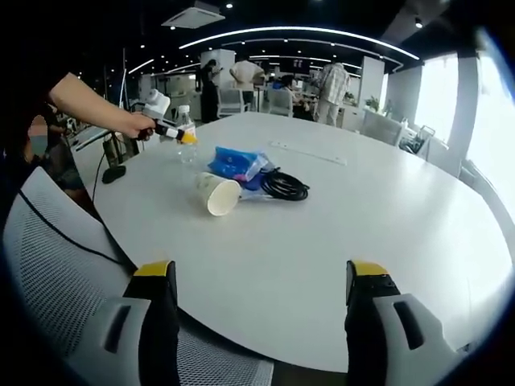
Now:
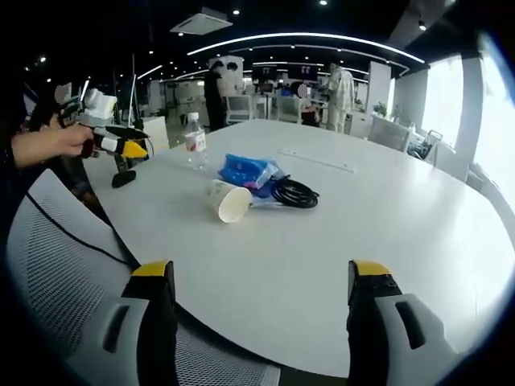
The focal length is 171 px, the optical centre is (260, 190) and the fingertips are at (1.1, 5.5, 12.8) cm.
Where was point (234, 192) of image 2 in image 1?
[224, 184]
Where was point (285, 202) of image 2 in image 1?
[275, 194]
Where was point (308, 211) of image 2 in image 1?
[298, 204]
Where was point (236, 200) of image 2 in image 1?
[225, 193]
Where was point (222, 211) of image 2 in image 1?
[211, 204]
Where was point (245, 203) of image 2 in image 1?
[234, 195]
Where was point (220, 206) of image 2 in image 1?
[210, 199]
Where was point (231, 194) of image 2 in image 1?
[220, 187]
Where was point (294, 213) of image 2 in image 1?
[284, 206]
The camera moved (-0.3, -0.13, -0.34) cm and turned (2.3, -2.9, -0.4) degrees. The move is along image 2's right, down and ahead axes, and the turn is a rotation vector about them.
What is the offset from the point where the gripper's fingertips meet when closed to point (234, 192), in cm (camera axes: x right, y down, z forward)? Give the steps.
In image 1: (224, 184)
Lens distortion: small
Without the rotation = (224, 184) rotated by (-2.3, 2.9, 0.4) degrees = (233, 191)
Shift in x = 233 - 234 = -1 px, too small to triangulate
Estimated depth ≈ 30.7 cm
Right of the camera = (x - centre x) · depth / focal length = (234 - 260) · 30.7 / 171 = -4.7 cm
Down from the camera = (y - centre y) · depth / focal length = (192 - 190) · 30.7 / 171 = 0.4 cm
Offset = (right, down, depth) - fingertips = (-4.7, 0.4, 30.7) - (1.1, 5.5, 12.8) = (-5.8, -5.1, 17.9) cm
If I closed now, would that point be between the fingertips? no
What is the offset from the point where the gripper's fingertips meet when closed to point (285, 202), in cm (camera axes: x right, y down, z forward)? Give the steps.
In image 1: (275, 194)
Lens distortion: small
Without the rotation = (275, 194) rotated by (-2.3, 2.9, 0.4) degrees = (284, 201)
Shift in x = 284 - 285 = -1 px, too small to triangulate
Estimated depth ≈ 35.3 cm
Right of the camera ≈ 5.3 cm
Down from the camera ≈ 2.4 cm
Offset = (right, down, depth) - fingertips = (5.3, 2.4, 35.3) - (1.1, 5.5, 12.8) = (4.2, -3.1, 22.5) cm
If I closed now, would that point be between the fingertips? no
